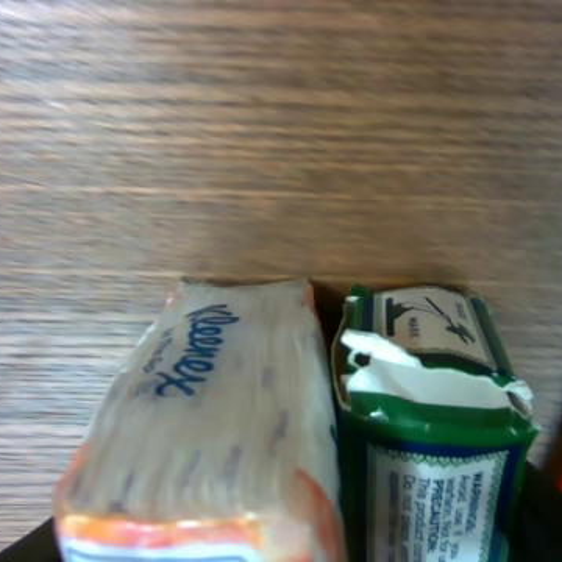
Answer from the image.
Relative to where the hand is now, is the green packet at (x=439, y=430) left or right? Right.
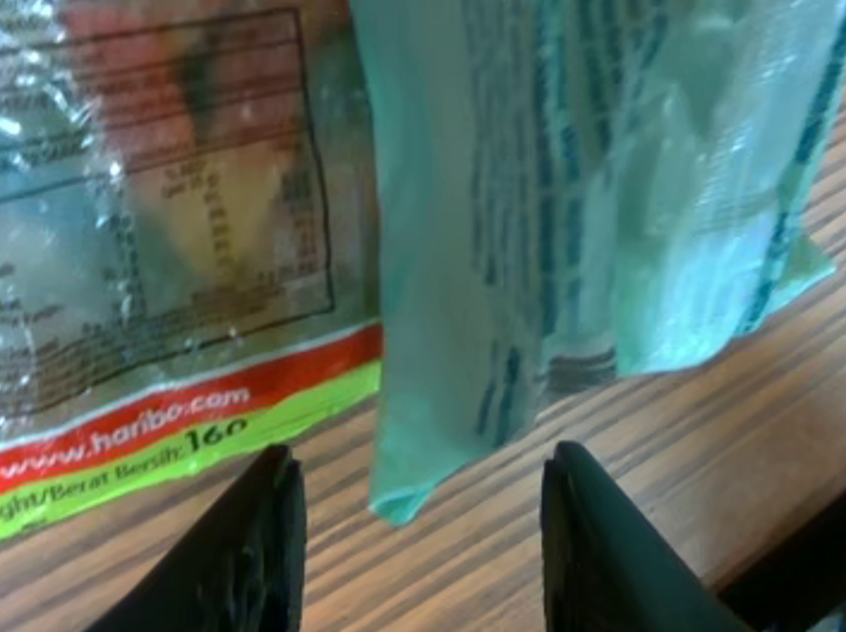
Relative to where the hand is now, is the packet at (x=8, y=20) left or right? Left.
